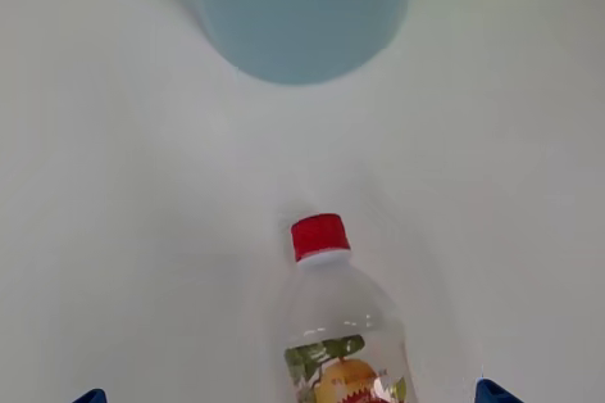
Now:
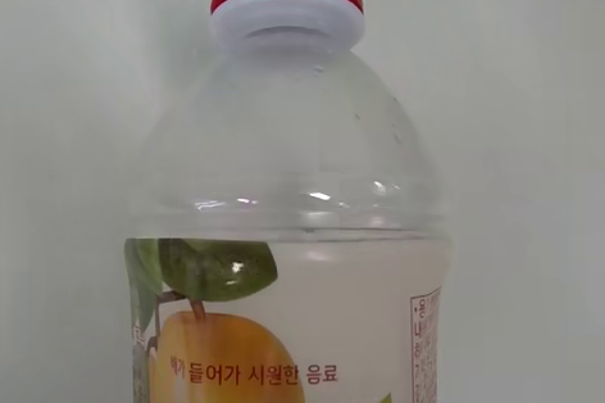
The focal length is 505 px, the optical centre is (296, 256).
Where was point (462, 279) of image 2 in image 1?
[490, 309]
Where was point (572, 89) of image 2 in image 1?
[556, 183]
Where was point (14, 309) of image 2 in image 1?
[247, 343]
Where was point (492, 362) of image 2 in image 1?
[512, 356]
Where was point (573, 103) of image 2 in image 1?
[557, 192]
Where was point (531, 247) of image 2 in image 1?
[533, 286]
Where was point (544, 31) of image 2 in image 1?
[535, 147]
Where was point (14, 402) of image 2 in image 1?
[254, 390]
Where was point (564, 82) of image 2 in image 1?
[551, 179]
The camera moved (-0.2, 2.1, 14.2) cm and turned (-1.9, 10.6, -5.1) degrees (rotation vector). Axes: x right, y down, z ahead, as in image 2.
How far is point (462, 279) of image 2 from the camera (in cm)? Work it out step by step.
In image 1: (490, 309)
Lens distortion: small
Without the rotation = (490, 309) rotated by (1.9, -10.6, 5.1) degrees = (384, 302)
Parallax in x = 384 − 462 = -78 px
Pixels from centre = 384 − 296 = 88 px
Depth = (focal length × move right − pixels from centre × move ahead) / parallax = (505 × (-0.2) − 88 × 14.2) / (-78) = (-101 − 1249.6) / (-78) = -1350.6 / (-78) = 17.3 cm
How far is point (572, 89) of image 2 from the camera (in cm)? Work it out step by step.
In image 1: (556, 183)
Lens distortion: small
Without the rotation = (556, 183) rotated by (1.9, -10.6, 5.1) degrees = (454, 190)
Parallax in x = 454 − 572 = -118 px
Pixels from centre = 454 − 296 = 158 px
Depth = (focal length × move right − pixels from centre × move ahead) / parallax = (505 × (-0.2) − 158 × 14.2) / (-118) = (-101 − 2243.6) / (-118) = -2344.6 / (-118) = 19.9 cm
